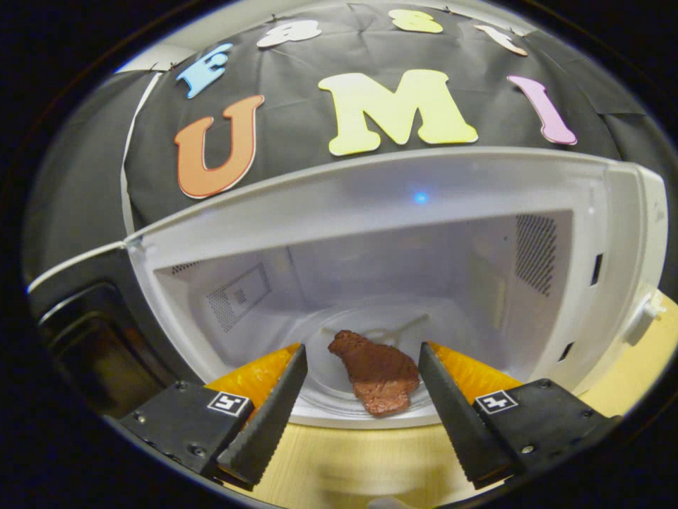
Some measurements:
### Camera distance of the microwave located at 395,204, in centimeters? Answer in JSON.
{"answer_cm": 8.2}

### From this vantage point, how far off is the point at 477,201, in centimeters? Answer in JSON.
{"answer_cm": 7.4}

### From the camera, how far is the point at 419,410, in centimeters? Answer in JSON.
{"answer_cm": 14.9}

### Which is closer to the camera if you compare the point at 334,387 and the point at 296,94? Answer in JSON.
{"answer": "point at 334,387"}

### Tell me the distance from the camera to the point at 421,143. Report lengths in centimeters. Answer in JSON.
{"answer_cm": 45.6}

